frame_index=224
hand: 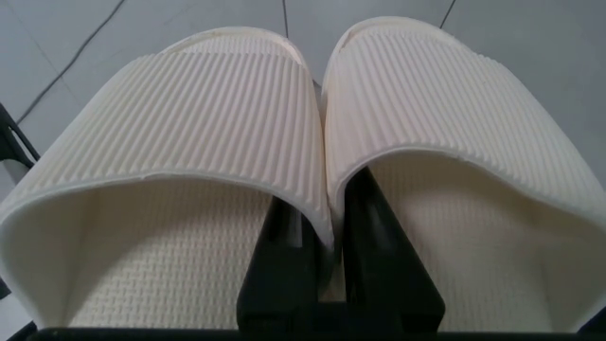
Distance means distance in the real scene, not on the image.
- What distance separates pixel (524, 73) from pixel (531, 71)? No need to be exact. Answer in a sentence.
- They're about 7 millimeters apart.
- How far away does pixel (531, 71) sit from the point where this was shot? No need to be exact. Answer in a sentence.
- Its depth is about 343 millimeters.
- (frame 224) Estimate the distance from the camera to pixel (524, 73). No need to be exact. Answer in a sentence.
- Its depth is about 346 millimeters.
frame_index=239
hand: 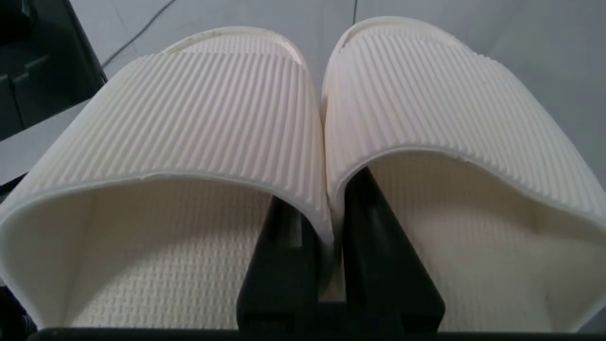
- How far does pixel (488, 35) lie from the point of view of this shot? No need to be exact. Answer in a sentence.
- I'd say 352 millimeters.
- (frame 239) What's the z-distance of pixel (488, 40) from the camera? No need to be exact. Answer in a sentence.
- I'd say 350 millimeters.
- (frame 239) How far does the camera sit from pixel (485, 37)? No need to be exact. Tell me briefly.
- About 352 millimeters from the camera.
